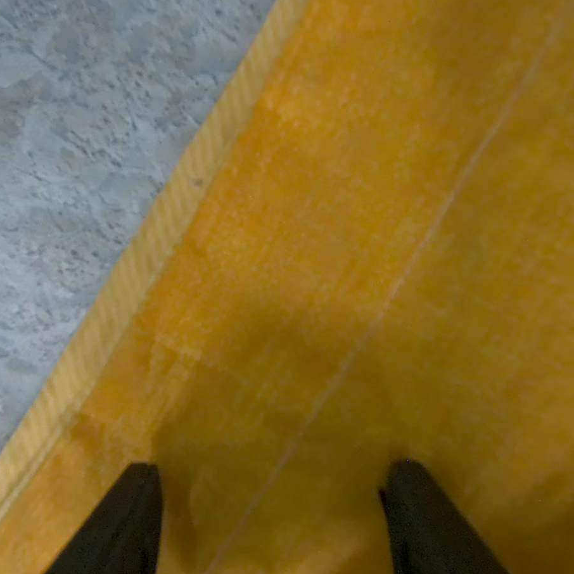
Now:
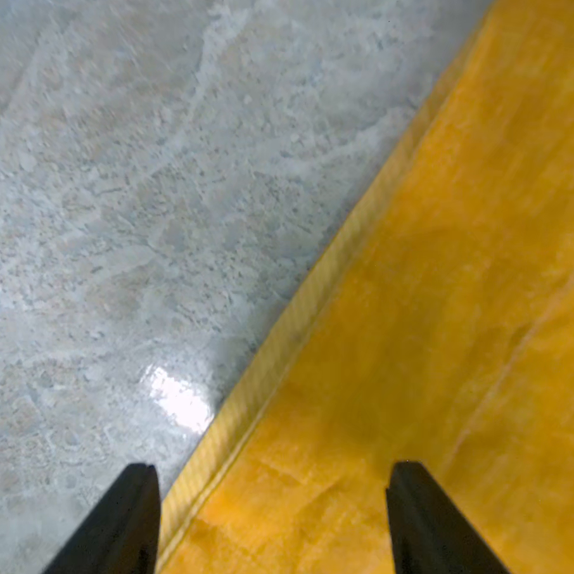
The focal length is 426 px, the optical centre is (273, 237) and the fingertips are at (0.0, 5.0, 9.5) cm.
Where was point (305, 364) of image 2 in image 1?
[209, 213]
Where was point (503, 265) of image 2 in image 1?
[447, 68]
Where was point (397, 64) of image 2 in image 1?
out of view
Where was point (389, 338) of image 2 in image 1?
[309, 172]
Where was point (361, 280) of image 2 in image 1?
[276, 102]
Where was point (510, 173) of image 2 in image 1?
out of view
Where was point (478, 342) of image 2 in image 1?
[417, 170]
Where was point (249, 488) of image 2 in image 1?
[141, 373]
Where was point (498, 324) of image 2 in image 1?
[441, 146]
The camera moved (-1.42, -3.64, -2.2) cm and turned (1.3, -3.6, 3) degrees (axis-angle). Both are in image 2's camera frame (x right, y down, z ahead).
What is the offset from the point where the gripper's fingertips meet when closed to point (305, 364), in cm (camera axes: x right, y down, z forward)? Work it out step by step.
In image 1: (209, 213)
Lens distortion: small
Without the rotation = (209, 213) rotated by (-1.3, 3.6, -3) degrees = (235, 225)
Shift in y = 225 - 364 = -139 px
Pixels from centre = 225 - 237 = -12 px
Depth = (focal length × move down - pixels from centre × move ahead) / shift = (426 × (-3.64) - (-12) × (-2.2)) / (-139) = (-1550.64 - 26.4) / (-139) = -1577.04 / (-139) = 11.3 cm
Right of the camera ≈ 0.8 cm
Down from the camera ≈ 3.2 cm
Offset = (right, down, depth) - fingertips = (0.8, 3.2, 11.3) - (0.0, 5.0, 9.5) = (0.8, -1.8, 1.8) cm
Would the fingertips close on that exact spot? no
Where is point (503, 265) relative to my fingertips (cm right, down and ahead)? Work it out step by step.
In image 1: (447, 68)
Lens distortion: small
Without the rotation = (447, 68) rotated by (-1.3, 3.6, -3) degrees = (468, 65)
Shift in y = 65 - 265 = -200 px
Pixels from centre = 65 - 237 = -172 px
Depth = (focal length × move down - pixels from centre × move ahead) / shift = (426 × (-3.64) - (-172) × (-2.2)) / (-200) = (-1550.64 - 378.4) / (-200) = -1929.04 / (-200) = 9.6 cm
Right of the camera = (x - centre x) × depth / focal length = (503 - 273) × 9.6 / 426 = 5.2 cm
Down from the camera = (y - centre y) × depth / focal length = (265 - 237) × 9.6 / 426 = 0.6 cm
Offset = (right, down, depth) - fingertips = (5.2, 0.6, 9.6) - (0.0, 5.0, 9.5) = (5.2, -4.4, 0.1) cm
Would the fingertips close on that exact spot? no
